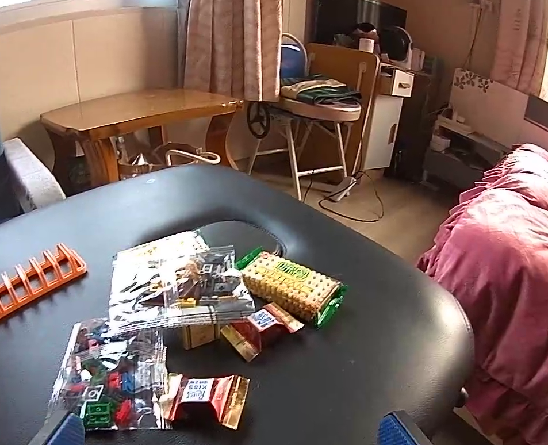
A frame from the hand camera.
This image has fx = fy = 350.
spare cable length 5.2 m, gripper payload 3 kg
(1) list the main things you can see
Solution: An orange rack, a biscuit pack, red-wrapped snacks, clear packets with colorful pieces, a black padded surface, a wooden table, a folding chair, curtains and a bed with a pink cover.
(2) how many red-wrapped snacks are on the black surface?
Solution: There are two red-wrapped snacks.
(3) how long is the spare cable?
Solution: The spare cable is 5.2 m long.
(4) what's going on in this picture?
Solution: Some packaged snacks, clear packets and an orange slotted piece are lying on a black padded surface in a furnished room, with two blue gripper tips at the bottom edge.
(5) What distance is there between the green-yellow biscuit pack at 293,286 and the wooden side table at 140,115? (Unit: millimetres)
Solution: 752
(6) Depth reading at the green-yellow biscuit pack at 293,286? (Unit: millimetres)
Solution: 326
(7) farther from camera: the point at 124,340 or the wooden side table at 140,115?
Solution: wooden side table at 140,115
